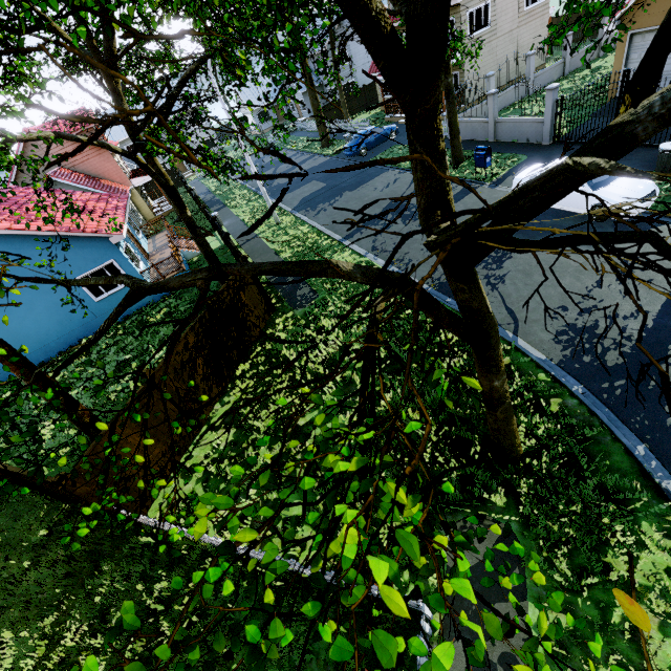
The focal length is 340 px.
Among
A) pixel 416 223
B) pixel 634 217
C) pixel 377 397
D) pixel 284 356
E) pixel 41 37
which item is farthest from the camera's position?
pixel 41 37

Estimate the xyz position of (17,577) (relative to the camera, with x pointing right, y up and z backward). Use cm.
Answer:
(-792, -602, -835)

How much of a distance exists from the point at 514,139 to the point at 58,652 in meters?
25.4

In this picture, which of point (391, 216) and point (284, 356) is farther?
point (391, 216)

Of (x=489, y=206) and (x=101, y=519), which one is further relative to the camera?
(x=101, y=519)

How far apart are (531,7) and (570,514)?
32888mm

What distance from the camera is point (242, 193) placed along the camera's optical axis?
29656 mm

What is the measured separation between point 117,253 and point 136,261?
1968mm

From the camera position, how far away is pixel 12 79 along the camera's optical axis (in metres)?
5.87

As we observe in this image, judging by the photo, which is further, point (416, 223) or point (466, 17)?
point (466, 17)

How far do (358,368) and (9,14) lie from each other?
49.1ft

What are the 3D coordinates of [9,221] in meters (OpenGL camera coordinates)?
(-13.94, 4.87, -14.37)

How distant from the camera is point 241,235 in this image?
48.3 inches

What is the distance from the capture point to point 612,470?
6.29 m

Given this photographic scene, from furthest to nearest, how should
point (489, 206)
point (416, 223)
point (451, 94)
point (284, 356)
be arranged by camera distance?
point (451, 94)
point (416, 223)
point (284, 356)
point (489, 206)

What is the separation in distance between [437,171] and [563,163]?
23.6 inches

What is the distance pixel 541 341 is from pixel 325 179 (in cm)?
2072

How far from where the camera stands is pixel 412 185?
743 inches

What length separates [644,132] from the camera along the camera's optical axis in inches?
91.4

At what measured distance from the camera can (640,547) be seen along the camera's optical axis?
539 centimetres

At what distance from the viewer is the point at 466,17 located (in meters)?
21.9

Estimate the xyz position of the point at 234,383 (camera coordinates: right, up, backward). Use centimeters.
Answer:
(-340, -161, -1129)

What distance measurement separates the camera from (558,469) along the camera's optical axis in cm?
658
